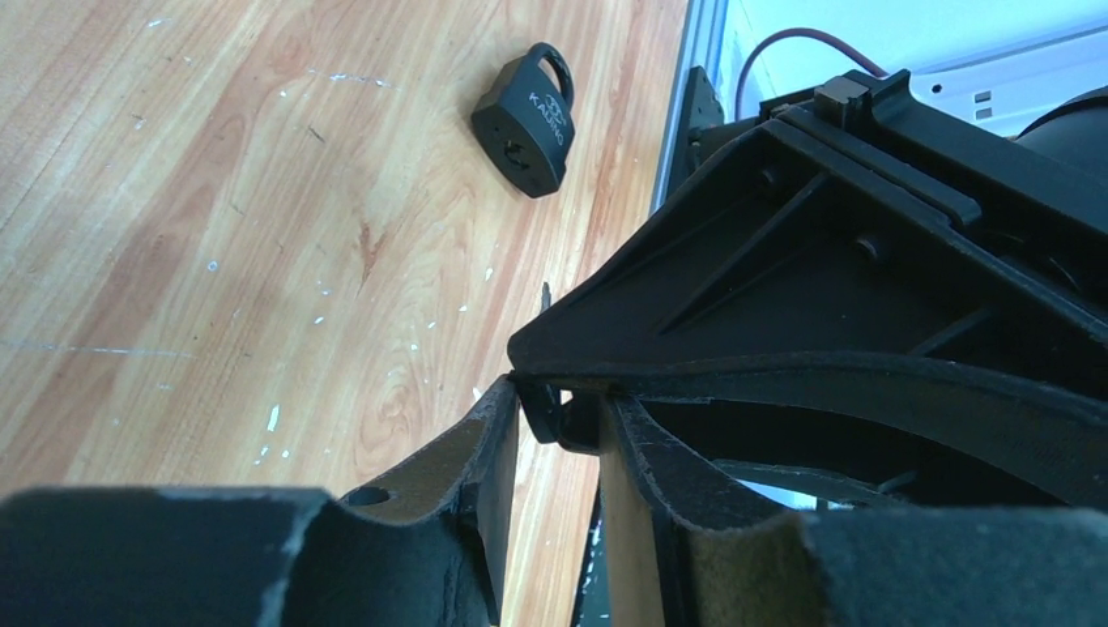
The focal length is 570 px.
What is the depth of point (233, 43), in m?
0.189
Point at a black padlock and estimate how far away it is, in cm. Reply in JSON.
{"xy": [520, 118], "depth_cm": 27.0}
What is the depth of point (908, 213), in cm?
10.0
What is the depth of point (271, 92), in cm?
19.9
